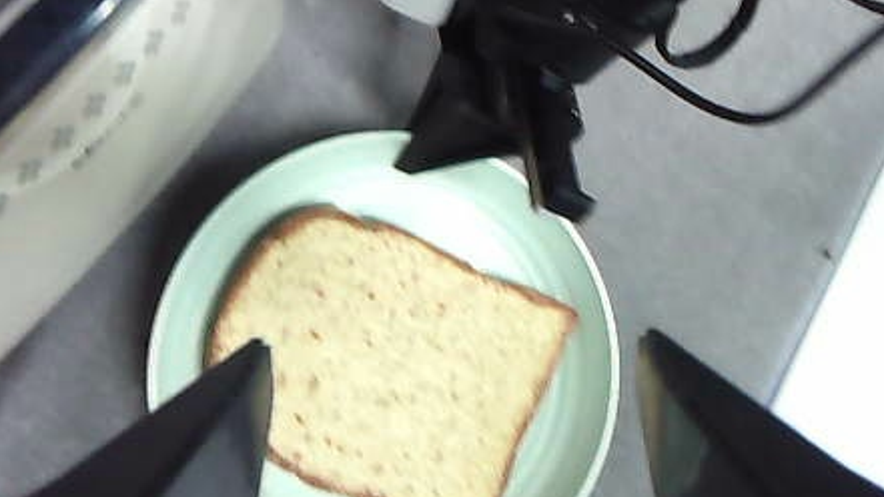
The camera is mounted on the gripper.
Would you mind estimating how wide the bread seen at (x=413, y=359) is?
It measures about 13.9 centimetres.

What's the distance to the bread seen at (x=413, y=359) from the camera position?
39.2 centimetres.

